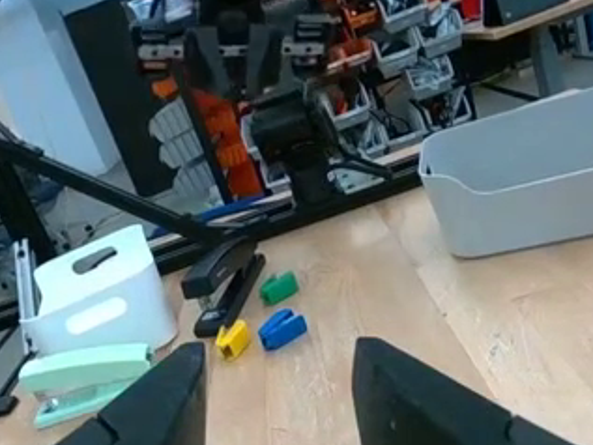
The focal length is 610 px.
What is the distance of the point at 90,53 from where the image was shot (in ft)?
13.387

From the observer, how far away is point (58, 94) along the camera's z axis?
4.651 m

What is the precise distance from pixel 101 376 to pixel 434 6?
6.907 feet

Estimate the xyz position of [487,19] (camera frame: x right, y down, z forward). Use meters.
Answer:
(0.655, -0.706, 2.265)

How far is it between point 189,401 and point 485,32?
232.9 centimetres

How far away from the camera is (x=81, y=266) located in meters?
0.690

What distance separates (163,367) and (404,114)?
7.828 feet

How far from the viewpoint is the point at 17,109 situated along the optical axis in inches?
182.16

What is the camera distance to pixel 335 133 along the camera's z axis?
0.751 m

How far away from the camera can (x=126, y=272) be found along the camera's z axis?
1.834ft

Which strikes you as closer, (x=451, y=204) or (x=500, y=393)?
(x=500, y=393)

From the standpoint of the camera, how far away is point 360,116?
2.359 metres

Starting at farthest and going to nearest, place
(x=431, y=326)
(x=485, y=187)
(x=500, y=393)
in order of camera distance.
(x=485, y=187)
(x=431, y=326)
(x=500, y=393)

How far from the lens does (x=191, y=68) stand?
542mm

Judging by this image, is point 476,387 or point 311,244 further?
point 311,244

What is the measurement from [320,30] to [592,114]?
25.5 cm

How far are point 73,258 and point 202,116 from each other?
6.620ft

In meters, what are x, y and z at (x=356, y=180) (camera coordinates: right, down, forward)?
(0.071, -0.051, 0.773)

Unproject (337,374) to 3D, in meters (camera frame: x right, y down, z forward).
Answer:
(0.028, 0.109, 0.434)

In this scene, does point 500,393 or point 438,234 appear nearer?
point 500,393

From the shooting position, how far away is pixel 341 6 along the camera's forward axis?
7.485ft

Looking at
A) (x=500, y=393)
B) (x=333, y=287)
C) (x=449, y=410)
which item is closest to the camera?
(x=449, y=410)

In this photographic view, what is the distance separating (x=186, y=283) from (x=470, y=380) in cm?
29.5
